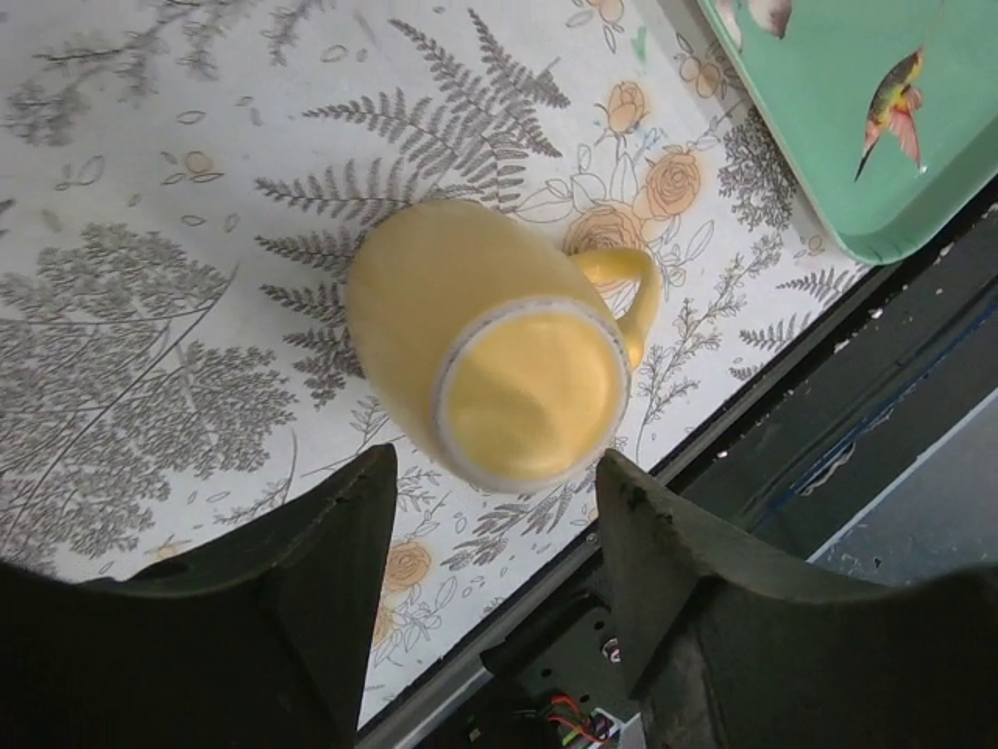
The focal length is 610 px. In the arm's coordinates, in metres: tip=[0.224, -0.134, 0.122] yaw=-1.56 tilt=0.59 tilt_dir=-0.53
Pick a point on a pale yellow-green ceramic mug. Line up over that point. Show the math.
Pale yellow-green ceramic mug: at (493, 351)
Spot straight below the gripper: (482, 443)
Gap right in the picture: about 0.003 m
Gap up in the picture: about 0.025 m
Picture right, in the arm's axes = (cos(yaw), sin(yaw)) = (cos(-1.56), sin(-1.56)) = (0.011, -1.000)
Picture up, in the arm's axes = (-sin(yaw), cos(yaw)) = (1.000, 0.011)
Move = gap right * picture right + gap up * picture up = 0.003 * (0.011, -1.000) + 0.025 * (1.000, 0.011) = (0.025, -0.003) m
Target = tip + move = (0.224, -0.134) + (0.025, -0.003) = (0.249, -0.137) m
Length of the move = sqrt(0.025^2 + (-0.003)^2) = 0.025 m
Lined up before moving (within 0.02 m)? 0.025 >= 0.02, so no
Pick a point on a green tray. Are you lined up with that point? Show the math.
Green tray: at (813, 78)
Spot straight below the gripper: (482, 443)
Gap right in the picture: about 0.178 m
Gap up in the picture: about 0.101 m
Picture right, in the arm's axes = (cos(yaw), sin(yaw)) = (cos(-1.56), sin(-1.56)) = (0.011, -1.000)
Picture up, in the arm's axes = (-sin(yaw), cos(yaw)) = (1.000, 0.011)
Move = gap right * picture right + gap up * picture up = 0.178 * (0.011, -1.000) + 0.101 * (1.000, 0.011) = (0.103, -0.177) m
Target = tip + move = (0.224, -0.134) + (0.103, -0.177) = (0.327, -0.311) m
Length of the move = sqrt(0.103^2 + (-0.177)^2) = 0.205 m
Lined up (within 0.02 m)? 0.205 >= 0.02, so no
